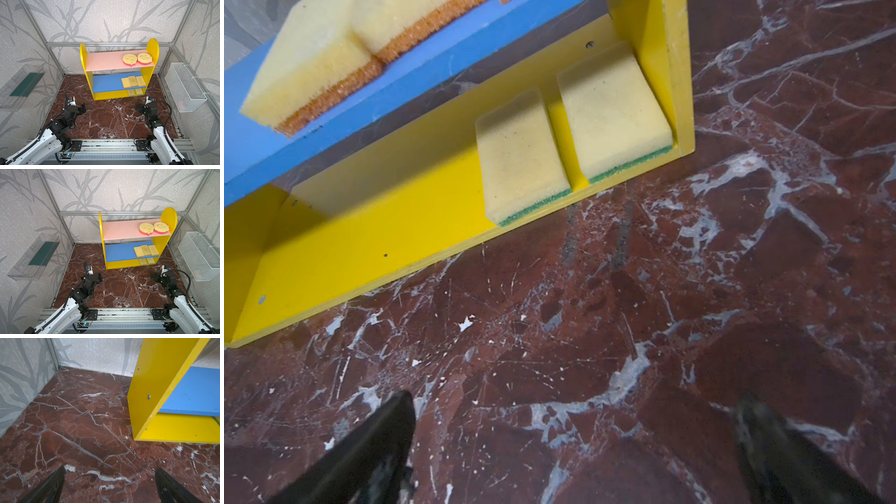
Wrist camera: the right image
Tell me the along-axis distance from the gripper's tips to the bottom board @ (373, 213). Round it.
Answer:
10 in
Do you need to move left to be aligned with the bottom board @ (373, 213)? Yes or no?
Answer:
yes
